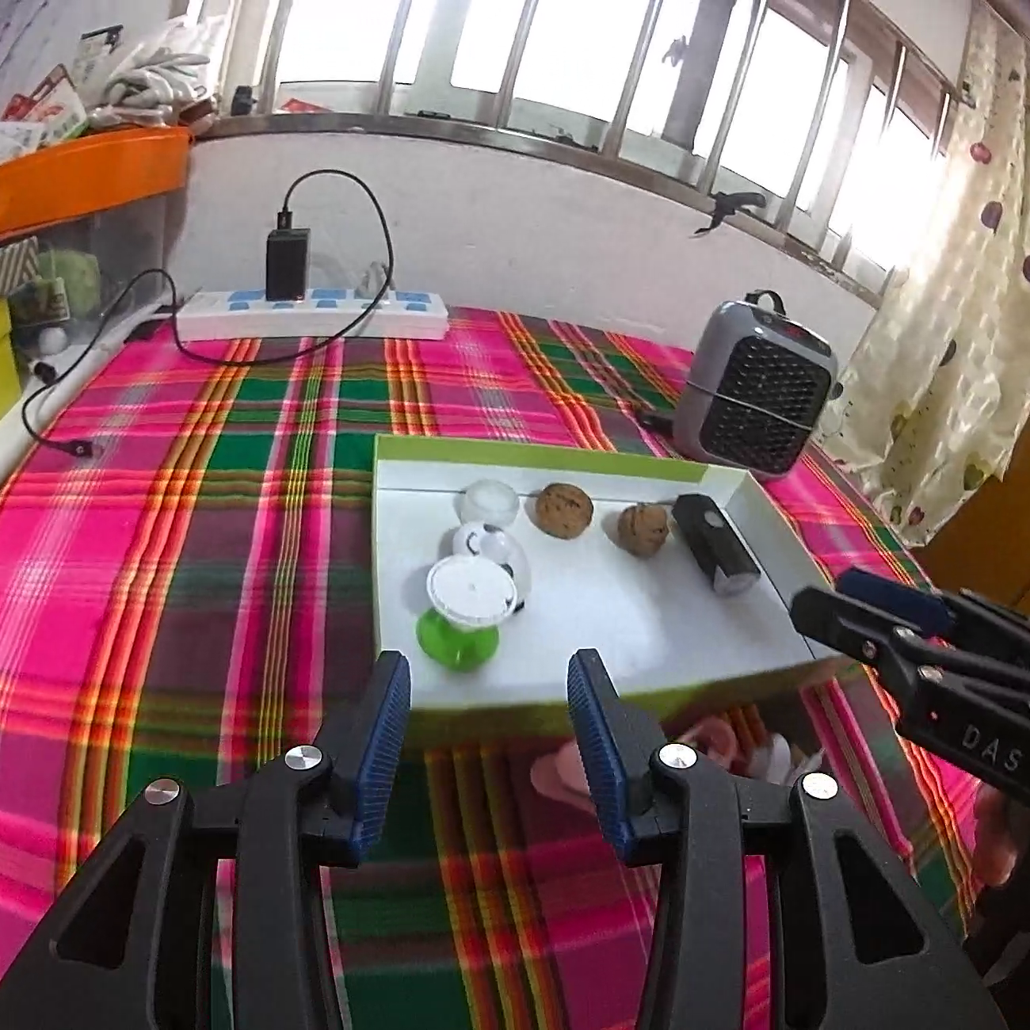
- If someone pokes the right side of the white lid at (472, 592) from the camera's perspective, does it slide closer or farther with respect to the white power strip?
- Closer.
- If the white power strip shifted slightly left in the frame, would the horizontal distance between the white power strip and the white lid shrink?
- No.
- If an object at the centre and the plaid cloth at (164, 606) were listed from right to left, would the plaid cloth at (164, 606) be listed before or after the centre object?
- After.
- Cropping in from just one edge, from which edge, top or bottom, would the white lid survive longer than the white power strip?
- Top.
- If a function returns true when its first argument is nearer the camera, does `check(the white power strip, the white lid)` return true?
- No.
